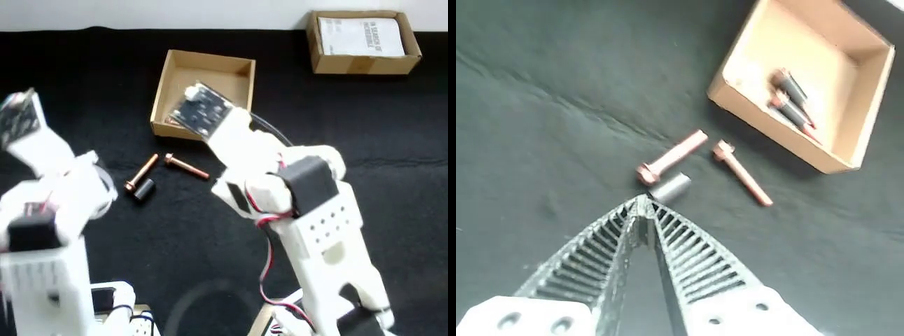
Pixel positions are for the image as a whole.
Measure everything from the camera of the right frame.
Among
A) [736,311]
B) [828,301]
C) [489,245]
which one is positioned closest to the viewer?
[736,311]

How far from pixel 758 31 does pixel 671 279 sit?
28.6 centimetres

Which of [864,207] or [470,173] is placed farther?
[864,207]

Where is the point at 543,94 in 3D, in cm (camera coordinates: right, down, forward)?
(-10.6, -5.6, 26.0)

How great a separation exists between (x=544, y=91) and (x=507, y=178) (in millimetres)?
76

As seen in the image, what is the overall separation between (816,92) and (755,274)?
0.19 meters

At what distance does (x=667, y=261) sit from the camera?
9.3 centimetres

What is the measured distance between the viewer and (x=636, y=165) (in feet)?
0.89

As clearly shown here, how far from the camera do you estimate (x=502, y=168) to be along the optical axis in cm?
24.4

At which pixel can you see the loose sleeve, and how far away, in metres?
(671, 186), 0.261 metres

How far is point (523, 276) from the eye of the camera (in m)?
0.24

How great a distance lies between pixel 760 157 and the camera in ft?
1.00

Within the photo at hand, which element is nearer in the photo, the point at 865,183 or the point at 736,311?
the point at 736,311

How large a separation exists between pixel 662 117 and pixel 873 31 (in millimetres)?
235

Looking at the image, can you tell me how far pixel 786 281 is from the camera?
296mm

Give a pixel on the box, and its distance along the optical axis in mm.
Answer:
[737,98], 270 mm

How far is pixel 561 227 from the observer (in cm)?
24.8

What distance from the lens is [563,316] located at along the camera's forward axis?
0.228 feet

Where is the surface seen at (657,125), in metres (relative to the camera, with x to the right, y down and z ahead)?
(-0.014, -0.033, 0.281)
